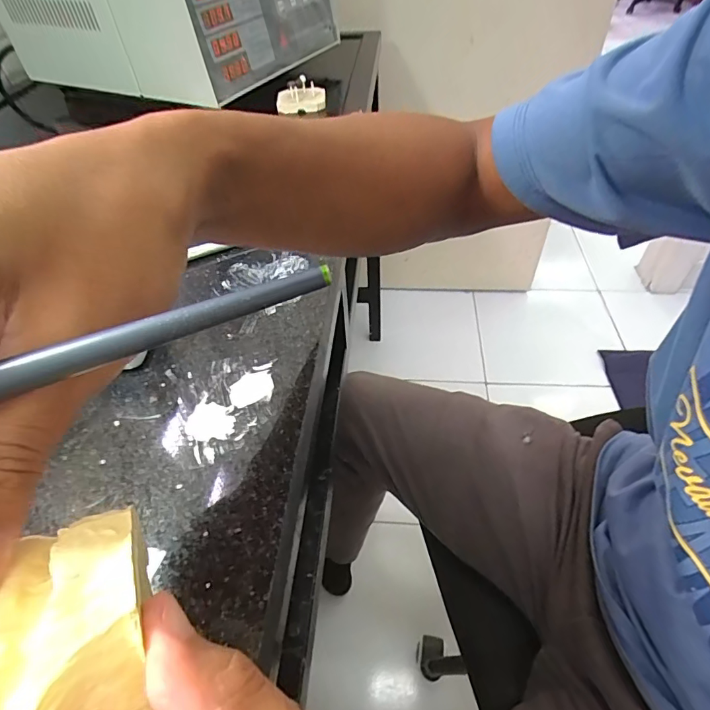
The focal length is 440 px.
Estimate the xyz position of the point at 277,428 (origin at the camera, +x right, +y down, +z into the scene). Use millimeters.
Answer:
(-41, 39, 233)

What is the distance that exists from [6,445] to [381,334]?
1235mm

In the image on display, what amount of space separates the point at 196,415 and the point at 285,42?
62.0 centimetres

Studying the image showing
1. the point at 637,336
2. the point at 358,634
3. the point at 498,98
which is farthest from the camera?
the point at 637,336

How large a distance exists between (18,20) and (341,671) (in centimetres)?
108.4

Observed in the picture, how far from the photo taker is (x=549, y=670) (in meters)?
0.388

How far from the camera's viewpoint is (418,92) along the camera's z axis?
1.089 m

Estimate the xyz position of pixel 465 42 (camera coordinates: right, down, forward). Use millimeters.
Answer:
(280, -795, 1125)

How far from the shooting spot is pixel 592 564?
0.373 metres

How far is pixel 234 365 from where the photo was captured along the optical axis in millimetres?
264

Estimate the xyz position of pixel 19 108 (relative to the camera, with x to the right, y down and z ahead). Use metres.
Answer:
(-0.538, -0.396, 0.709)

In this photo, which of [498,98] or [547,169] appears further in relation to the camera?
[498,98]

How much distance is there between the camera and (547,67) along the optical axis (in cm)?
128.8

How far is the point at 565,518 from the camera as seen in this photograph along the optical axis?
0.435 metres

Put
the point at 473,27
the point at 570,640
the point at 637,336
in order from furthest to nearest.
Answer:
the point at 637,336, the point at 473,27, the point at 570,640

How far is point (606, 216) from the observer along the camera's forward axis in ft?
0.868

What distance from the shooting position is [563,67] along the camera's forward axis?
1.310 m

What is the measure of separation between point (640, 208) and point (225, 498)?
27.7 cm

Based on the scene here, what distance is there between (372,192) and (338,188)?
0.031m

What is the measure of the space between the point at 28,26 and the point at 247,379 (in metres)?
0.652

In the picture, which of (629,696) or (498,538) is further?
(498,538)

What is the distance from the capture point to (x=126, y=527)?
111 millimetres
